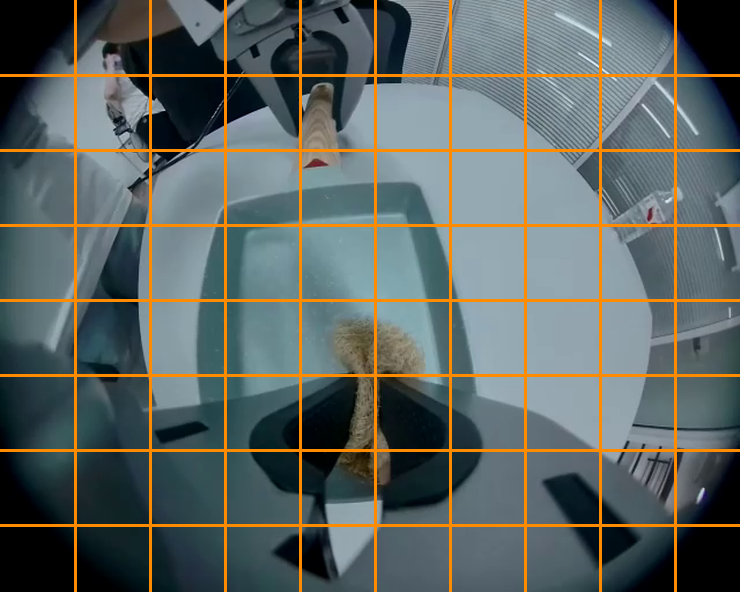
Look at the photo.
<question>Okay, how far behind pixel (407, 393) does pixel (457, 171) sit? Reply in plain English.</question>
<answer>Pixel (457, 171) is farther by 96mm.</answer>
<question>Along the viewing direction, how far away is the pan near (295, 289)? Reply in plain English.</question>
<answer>It's 120mm away.</answer>
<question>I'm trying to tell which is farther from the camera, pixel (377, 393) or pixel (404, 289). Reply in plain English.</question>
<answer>Pixel (404, 289), I'd say.</answer>
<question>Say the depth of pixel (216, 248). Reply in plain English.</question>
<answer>About 98mm from the camera.</answer>
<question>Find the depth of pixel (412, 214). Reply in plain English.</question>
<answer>Around 131mm.</answer>
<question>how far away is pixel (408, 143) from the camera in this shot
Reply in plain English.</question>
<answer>Somewhere near 179mm.</answer>
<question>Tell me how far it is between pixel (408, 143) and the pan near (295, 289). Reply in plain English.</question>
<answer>approx 219mm</answer>
